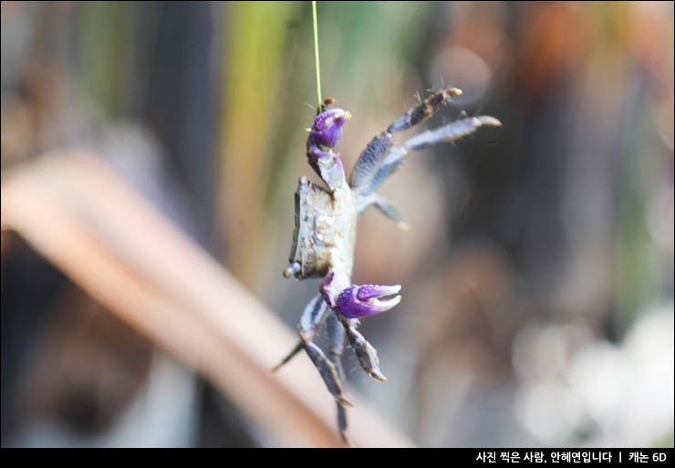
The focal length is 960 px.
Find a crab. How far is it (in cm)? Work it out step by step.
Pixel: (339, 233)
Edge pixels: (342, 438), (430, 96)
Apparent size = √((430 − 342)² + (438 − 96)²) = 353 px
Physical size ≈ 7.8 cm
Distance = focal length × physical size ÷ apparent size = 960 × 7.8 ÷ 353 = 21.2 cm
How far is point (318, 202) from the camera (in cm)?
20.8
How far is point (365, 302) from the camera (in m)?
0.194
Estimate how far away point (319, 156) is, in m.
0.211
